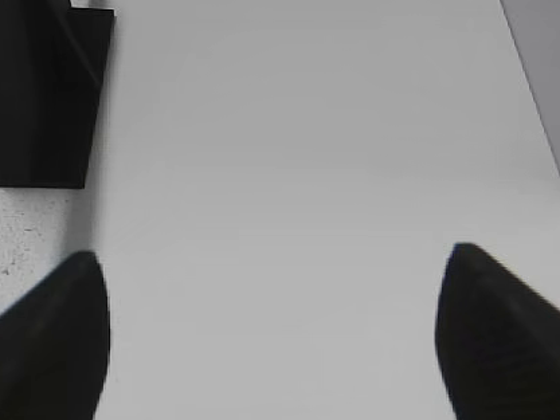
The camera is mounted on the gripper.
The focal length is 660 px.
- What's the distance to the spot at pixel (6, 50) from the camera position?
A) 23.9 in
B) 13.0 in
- B
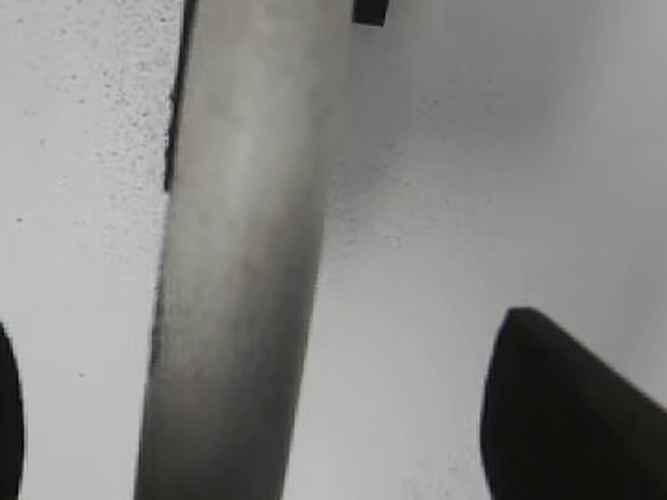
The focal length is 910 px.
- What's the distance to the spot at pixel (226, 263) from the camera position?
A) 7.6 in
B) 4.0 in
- B
